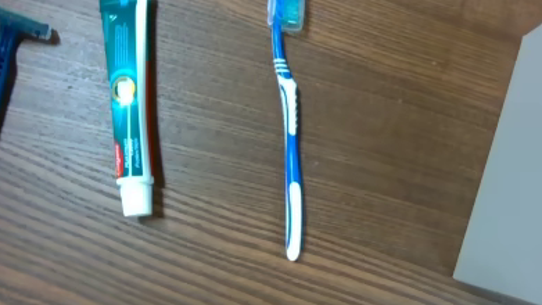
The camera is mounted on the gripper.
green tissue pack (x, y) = no green tissue pack visible
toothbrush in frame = YES
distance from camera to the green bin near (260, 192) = no green bin in view
